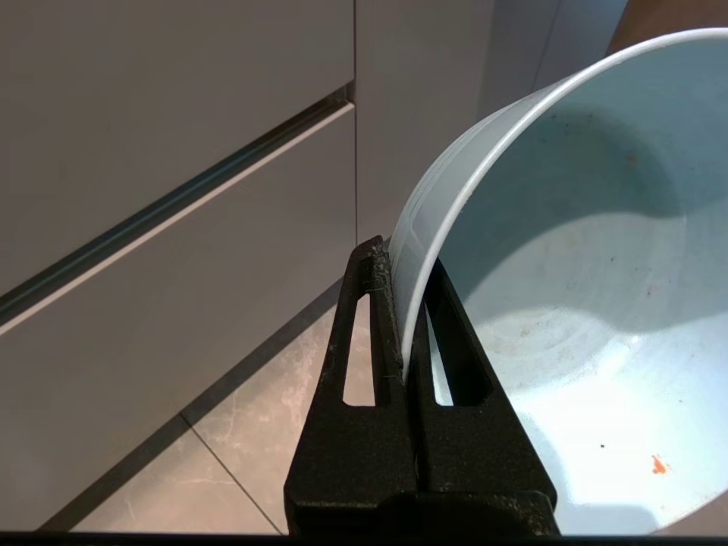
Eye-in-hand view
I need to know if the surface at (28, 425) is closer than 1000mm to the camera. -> Yep.
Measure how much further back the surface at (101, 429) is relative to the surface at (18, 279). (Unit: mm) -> 181
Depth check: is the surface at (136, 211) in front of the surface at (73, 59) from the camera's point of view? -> Nope.
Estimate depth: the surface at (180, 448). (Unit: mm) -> 755
